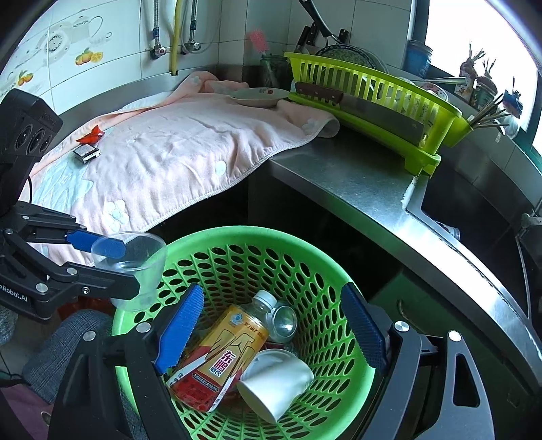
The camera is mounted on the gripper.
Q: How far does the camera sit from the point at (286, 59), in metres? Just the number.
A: 0.531
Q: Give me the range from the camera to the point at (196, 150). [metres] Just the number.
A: 0.308
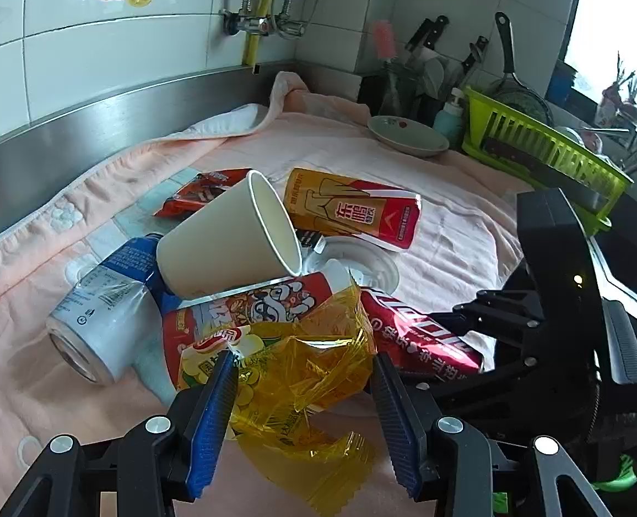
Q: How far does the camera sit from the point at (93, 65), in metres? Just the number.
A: 0.308
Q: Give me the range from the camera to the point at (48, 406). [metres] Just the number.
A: 0.162
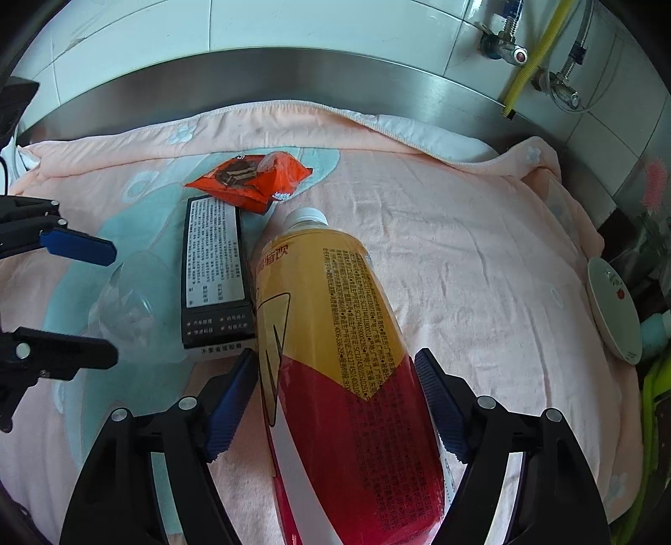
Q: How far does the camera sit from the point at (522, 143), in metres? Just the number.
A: 0.281
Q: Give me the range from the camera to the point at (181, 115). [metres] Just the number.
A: 0.254
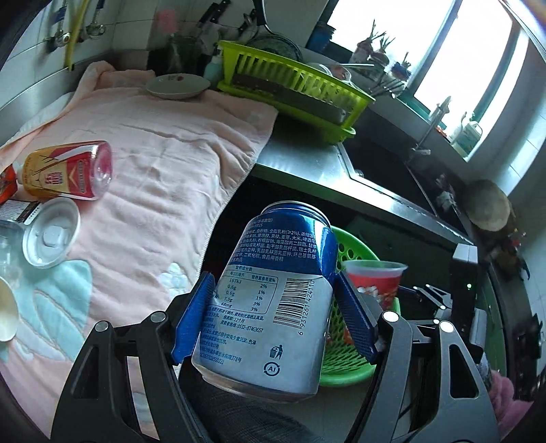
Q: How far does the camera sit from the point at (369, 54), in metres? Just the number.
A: 0.583
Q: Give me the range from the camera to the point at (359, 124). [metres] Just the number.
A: 0.762
